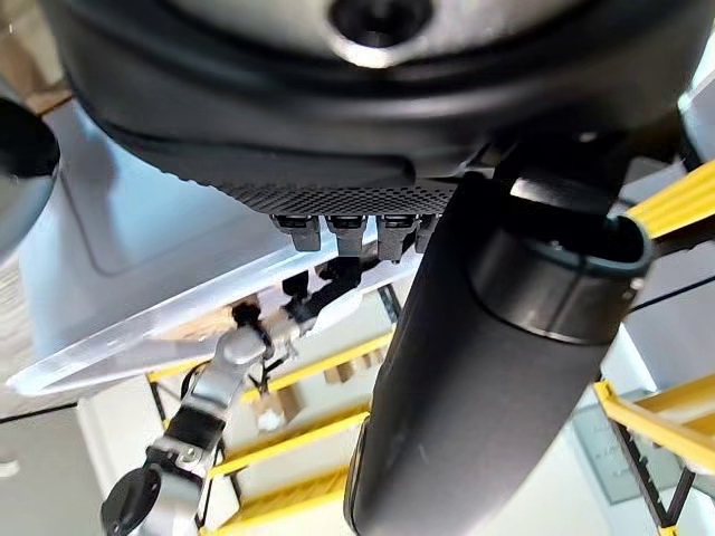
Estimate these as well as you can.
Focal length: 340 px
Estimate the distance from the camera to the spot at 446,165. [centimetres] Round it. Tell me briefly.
About 6 cm from the camera.
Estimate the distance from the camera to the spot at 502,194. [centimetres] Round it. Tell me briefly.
About 5 cm from the camera.
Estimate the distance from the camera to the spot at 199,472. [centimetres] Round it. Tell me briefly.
About 43 cm from the camera.
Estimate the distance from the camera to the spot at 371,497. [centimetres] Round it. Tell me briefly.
About 8 cm from the camera.
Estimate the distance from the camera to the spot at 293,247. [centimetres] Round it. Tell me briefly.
About 24 cm from the camera.
